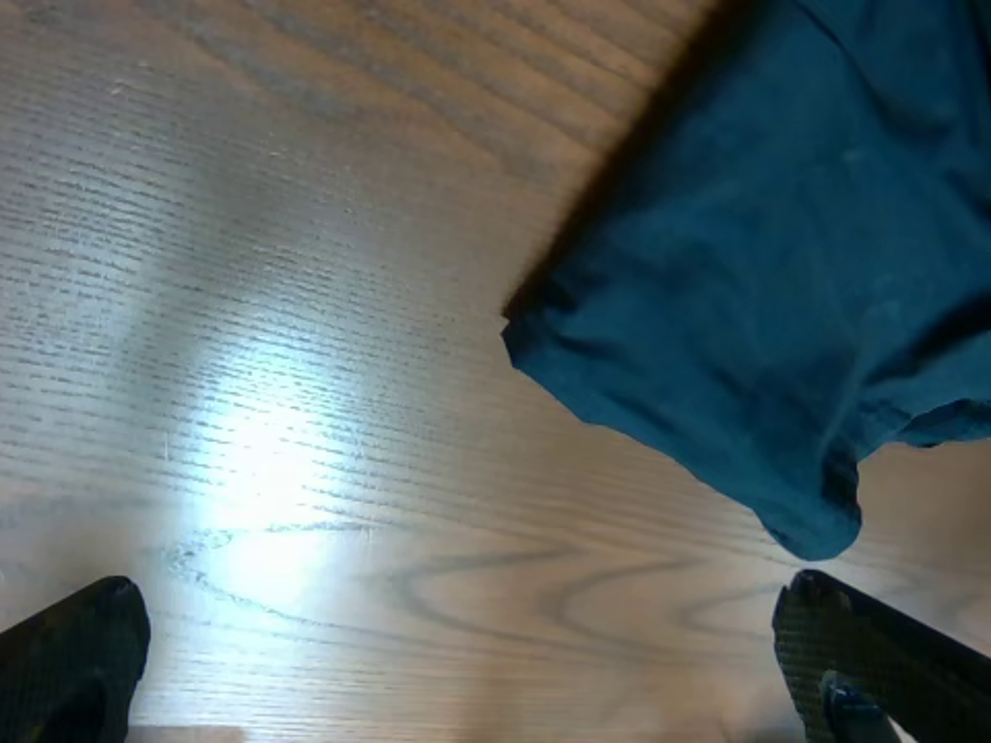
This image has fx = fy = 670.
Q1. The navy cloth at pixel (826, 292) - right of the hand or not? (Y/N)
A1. Y

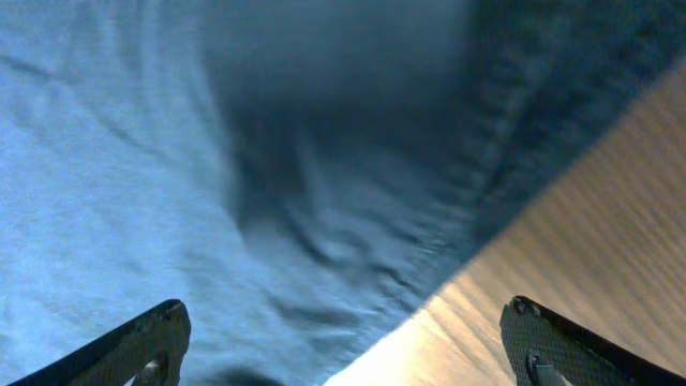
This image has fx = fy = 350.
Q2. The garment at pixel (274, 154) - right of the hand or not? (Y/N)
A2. N

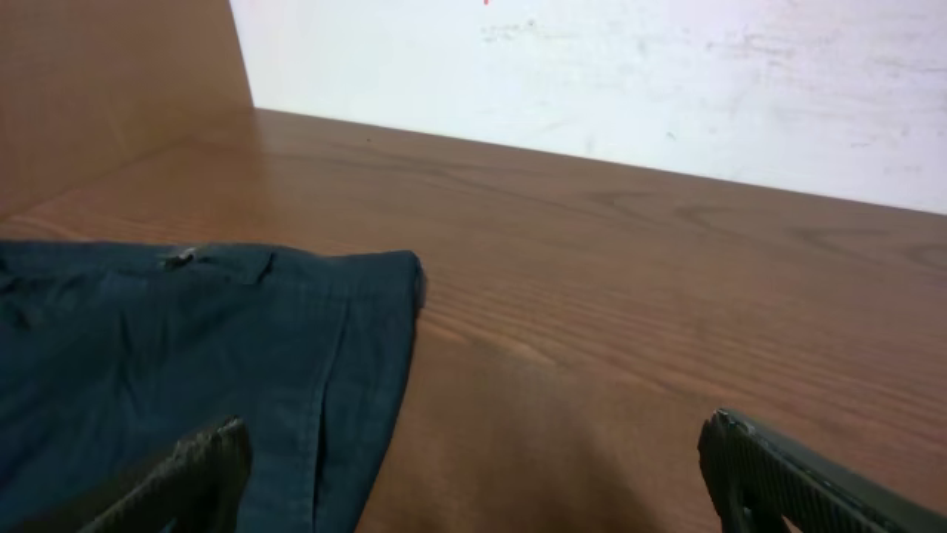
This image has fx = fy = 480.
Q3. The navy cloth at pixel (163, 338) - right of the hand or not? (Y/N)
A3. N

